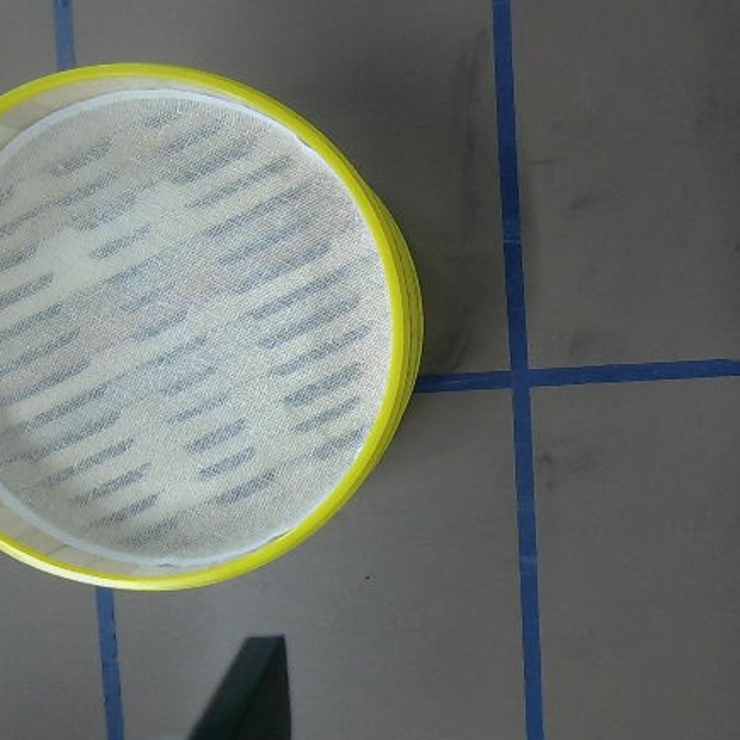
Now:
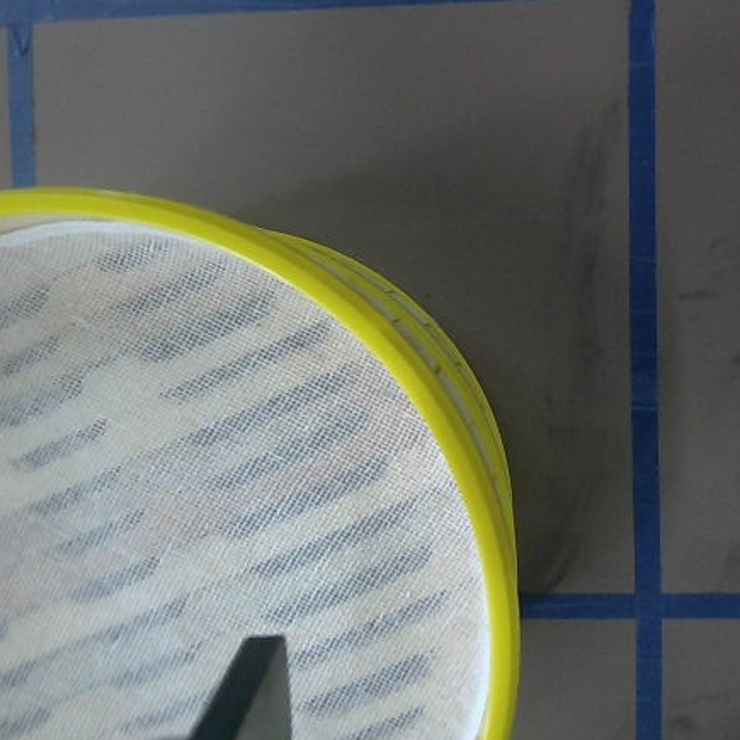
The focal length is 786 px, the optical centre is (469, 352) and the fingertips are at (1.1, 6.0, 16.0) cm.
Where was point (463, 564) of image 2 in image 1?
[380, 302]
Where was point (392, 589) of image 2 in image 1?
[336, 322]
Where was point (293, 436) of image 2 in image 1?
[271, 227]
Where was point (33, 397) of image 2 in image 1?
[103, 209]
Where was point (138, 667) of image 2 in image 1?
[177, 379]
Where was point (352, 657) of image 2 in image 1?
[314, 366]
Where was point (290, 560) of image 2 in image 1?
[272, 306]
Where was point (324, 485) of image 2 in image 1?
[292, 258]
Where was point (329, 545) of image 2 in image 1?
[296, 295]
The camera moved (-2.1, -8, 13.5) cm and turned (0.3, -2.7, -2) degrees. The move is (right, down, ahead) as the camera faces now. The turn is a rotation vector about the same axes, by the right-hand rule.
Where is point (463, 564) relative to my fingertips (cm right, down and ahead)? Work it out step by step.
Same point in image 1: (380, 302)
Lens distortion: small
With the camera's turn undone = (380, 302) rotated by (-0.3, 2.7, 2) degrees = (419, 304)
Shift in y = 304 − 564 = -260 px
Pixels from centre = 304 − 352 = -48 px
Depth = (focal length × move down − pixels from centre × move ahead) ÷ shift = (786 × (-8) − (-48) × 13.5) ÷ (-260) = (-6288 − (-648)) ÷ (-260) = -5640 ÷ (-260) = 21.7 cm
Right of the camera = (x − centre x) × depth ÷ focal length = (463 − 469) × 21.7 ÷ 786 = -0.2 cm
Down from the camera = (y − centre y) × depth ÷ focal length = (564 − 352) × 21.7 ÷ 786 = 5.9 cm
From the fingertips = (right, down, depth) − fingertips = (-0.2, 5.9, 21.7) − (1.1, 6.0, 16.0) = (-1.3, -0.1, 5.7) cm
Would closing now pinch that exact spot? no
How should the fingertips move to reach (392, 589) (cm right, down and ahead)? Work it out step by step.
Same point in image 1: (336, 322)
Lens distortion: small
With the camera's turn undone = (336, 322) rotated by (-0.3, 2.7, 2) degrees = (375, 322)
Shift in y = 322 − 589 = -267 px
Pixels from centre = 322 − 352 = -30 px
Depth = (focal length × move down − pixels from centre × move ahead) ÷ shift = (786 × (-8) − (-30) × 13.5) ÷ (-267) = (-6288 − (-405)) ÷ (-267) = -5883 ÷ (-267) = 22.0 cm
Right of the camera = (x − centre x) × depth ÷ focal length = (392 − 469) × 22.0 ÷ 786 = -2.2 cm
Down from the camera = (y − centre y) × depth ÷ focal length = (589 − 352) × 22.0 ÷ 786 = 6.6 cm
From the fingertips = (right, down, depth) − fingertips = (-2.2, 6.6, 22.0) − (1.1, 6.0, 16.0) = (-3.3, 0.6, 6.0) cm
Would closing now pinch that exact spot? no
